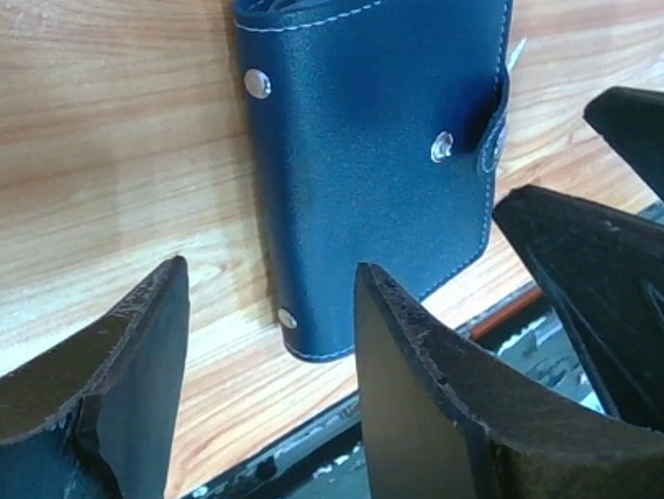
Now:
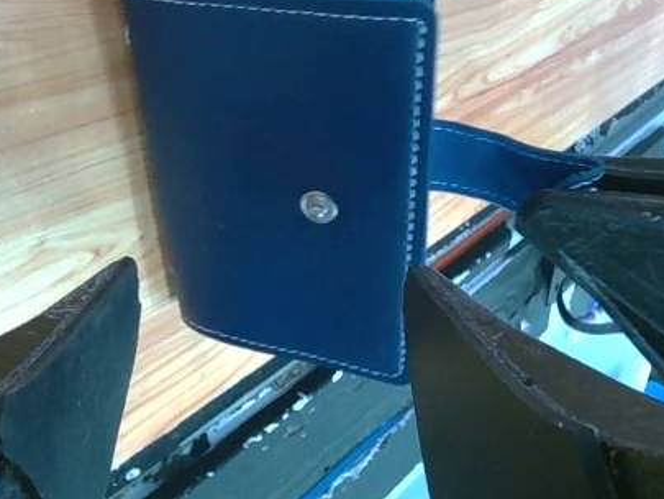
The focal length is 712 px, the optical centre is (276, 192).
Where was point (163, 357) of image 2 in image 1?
[261, 380]
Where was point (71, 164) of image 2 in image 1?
[218, 174]
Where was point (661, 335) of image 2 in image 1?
moved
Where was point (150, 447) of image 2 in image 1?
[229, 469]
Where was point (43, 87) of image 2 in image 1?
[208, 91]
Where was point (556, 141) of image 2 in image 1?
[647, 194]
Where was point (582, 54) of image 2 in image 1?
out of view
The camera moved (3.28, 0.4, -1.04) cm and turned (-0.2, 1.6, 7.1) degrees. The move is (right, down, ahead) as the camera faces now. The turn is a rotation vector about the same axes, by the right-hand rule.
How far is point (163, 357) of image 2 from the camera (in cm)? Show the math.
In image 1: (261, 380)
Lens distortion: small
Without the rotation = (261, 380) rotated by (0.2, -1.6, -7.1) degrees = (264, 379)
Disparity in x = 264 - 163 = 101 px
Pixels from centre = 264 - 276 = -12 px
Depth = (focal length * move right - pixels from centre * move ahead) / disparity = (712 * 3.28 - (-12) * (-1.04)) / 101 = (2335.36 - 12.48) / 101 = 2322.88 / 101 = 23.0 cm
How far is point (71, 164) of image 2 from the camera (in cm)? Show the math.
In image 1: (218, 174)
Lens distortion: small
Without the rotation = (218, 174) rotated by (0.2, -1.6, -7.1) degrees = (196, 180)
Disparity in x = 196 - 71 = 125 px
Pixels from centre = 196 - 276 = -80 px
Depth = (focal length * move right - pixels from centre * move ahead) / disparity = (712 * 3.28 - (-80) * (-1.04)) / 125 = (2335.36 - 83.2) / 125 = 2252.16 / 125 = 18.0 cm
